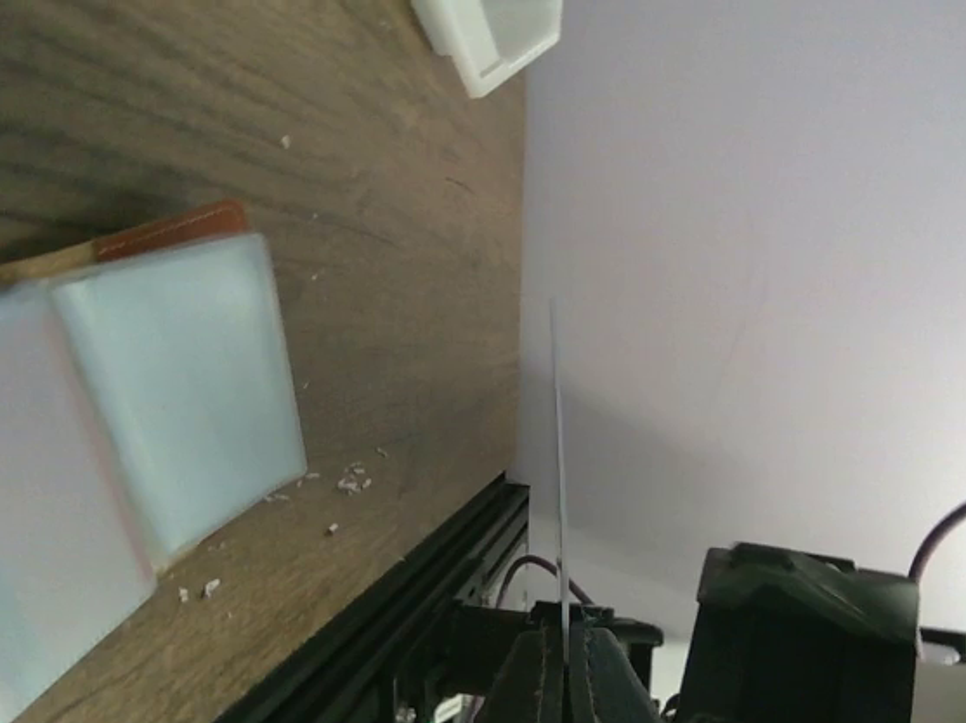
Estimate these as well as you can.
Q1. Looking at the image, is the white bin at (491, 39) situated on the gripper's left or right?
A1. left

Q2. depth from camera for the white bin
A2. ~0.412 m

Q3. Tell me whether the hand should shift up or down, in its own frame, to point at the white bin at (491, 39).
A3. up

